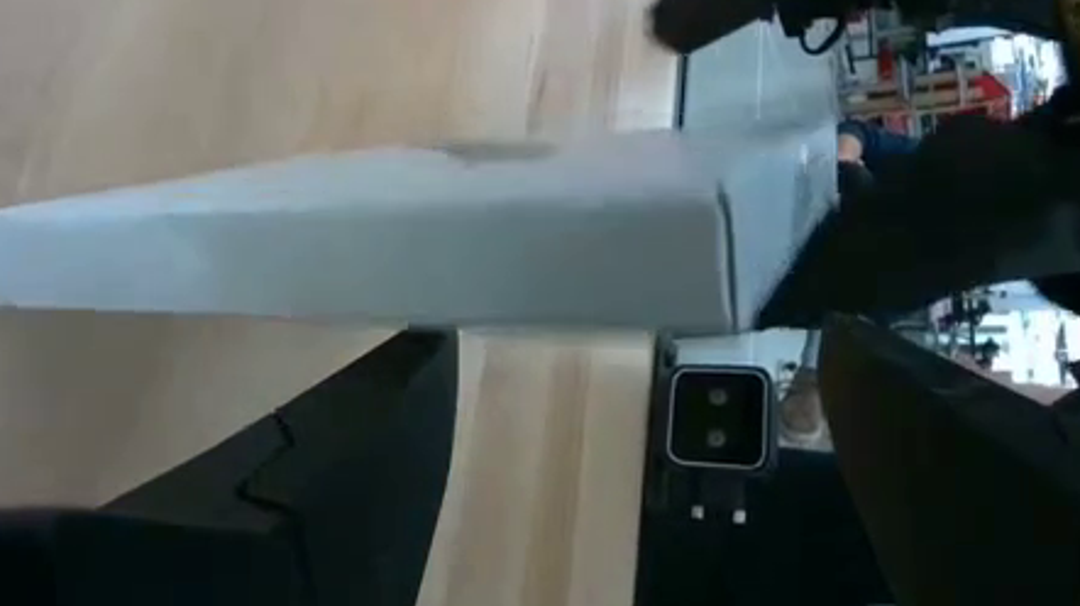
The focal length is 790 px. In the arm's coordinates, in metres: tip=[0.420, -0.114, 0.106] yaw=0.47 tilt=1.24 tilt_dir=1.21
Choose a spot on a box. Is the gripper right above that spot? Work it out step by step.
Box: pixel (394, 228)
Spot straight below the gripper: (152, 385)
Offset right in the image ≈ -0.040 m (measured parallel to the ground, though from here the point appears right of the landing spot)
Offset up in the image ≈ 0.008 m
Image right, in the arm's axes = (cos(yaw), sin(yaw)) = (cos(0.47), sin(0.47)) = (0.892, 0.453)
Image up, in the arm's axes = (-sin(yaw), cos(yaw)) = (-0.453, 0.892)
Move = offset right * image right + offset up * image up = -0.040 * (0.892, 0.453) + 0.008 * (-0.453, 0.892) = (-0.039, -0.011) m
Target = tip + move = (0.420, -0.114) + (-0.039, -0.011) = (0.381, -0.125) m
Distance to move = sqrt((-0.039)^2 + (-0.011)^2) = 0.041 m
Lined up (within 0.02 m)? 0.041 >= 0.02, so no
